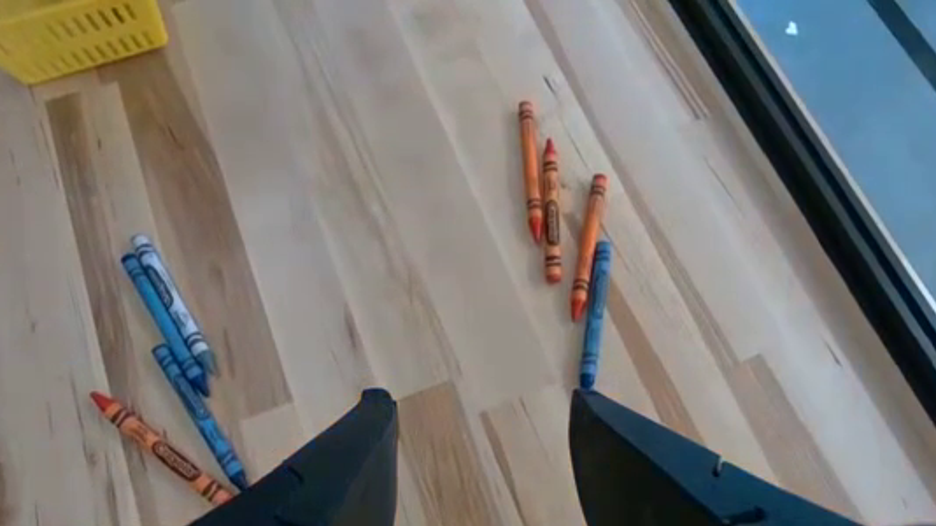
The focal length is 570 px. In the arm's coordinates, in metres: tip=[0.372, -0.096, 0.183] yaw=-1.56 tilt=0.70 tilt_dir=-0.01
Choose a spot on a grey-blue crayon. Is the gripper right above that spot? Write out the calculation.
Grey-blue crayon: at (144, 251)
Where the gripper would land: (452, 476)
Error right in the picture ≈ -0.170 m
Error up in the picture ≈ 0.118 m
Picture right, in the arm's axes = (cos(yaw), sin(yaw)) = (cos(-1.56), sin(-1.56)) = (0.011, -1.000)
Picture up, in the arm's axes = (-sin(yaw), cos(yaw)) = (1.000, 0.011)
Move = error right · picture right + error up · picture up = -0.170 · (0.011, -1.000) + 0.118 · (1.000, 0.011) = (0.116, 0.171) m
Target = tip + move = (0.372, -0.096) + (0.116, 0.171) = (0.488, 0.075) m
Length of the move = √(0.116² + 0.171²) = 0.207 m
Lined up (within 0.02 m)? 0.207 ≥ 0.02, so no
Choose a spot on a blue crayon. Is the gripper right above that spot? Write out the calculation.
Blue crayon: at (191, 369)
Where the gripper would land: (452, 476)
Error right in the picture ≈ -0.135 m
Error up in the picture ≈ 0.052 m
Picture right, in the arm's axes = (cos(yaw), sin(yaw)) = (cos(-1.56), sin(-1.56)) = (0.011, -1.000)
Picture up, in the arm's axes = (-sin(yaw), cos(yaw)) = (1.000, 0.011)
Move = error right · picture right + error up · picture up = -0.135 · (0.011, -1.000) + 0.052 · (1.000, 0.011) = (0.051, 0.136) m
Target = tip + move = (0.372, -0.096) + (0.051, 0.136) = (0.423, 0.040) m
Length of the move = √(0.051² + 0.136²) = 0.145 m
Lined up (within 0.02 m)? 0.145 ≥ 0.02, so no
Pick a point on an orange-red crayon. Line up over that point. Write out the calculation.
Orange-red crayon: at (125, 419)
Where the gripper would land: (452, 476)
Error right in the picture ≈ -0.166 m
Error up in the picture ≈ 0.026 m
Picture right, in the arm's axes = (cos(yaw), sin(yaw)) = (cos(-1.56), sin(-1.56)) = (0.011, -1.000)
Picture up, in the arm's axes = (-sin(yaw), cos(yaw)) = (1.000, 0.011)
Move = error right · picture right + error up · picture up = -0.166 · (0.011, -1.000) + 0.026 · (1.000, 0.011) = (0.024, 0.166) m
Target = tip + move = (0.372, -0.096) + (0.024, 0.166) = (0.396, 0.070) m
Length of the move = √(0.024² + 0.166²) = 0.168 m
Lined up already (within 0.02 m)? 0.168 ≥ 0.02, so no
